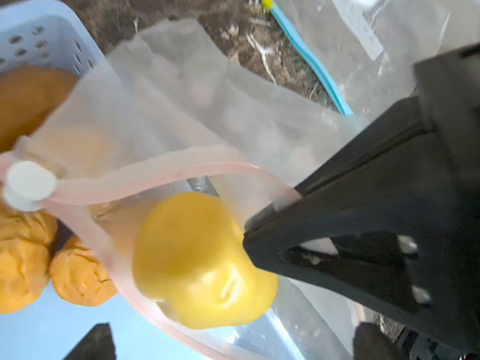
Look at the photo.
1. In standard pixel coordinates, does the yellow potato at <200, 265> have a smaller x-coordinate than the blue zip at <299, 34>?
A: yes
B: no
A
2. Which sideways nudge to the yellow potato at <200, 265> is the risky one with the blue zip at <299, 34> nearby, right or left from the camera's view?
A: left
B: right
B
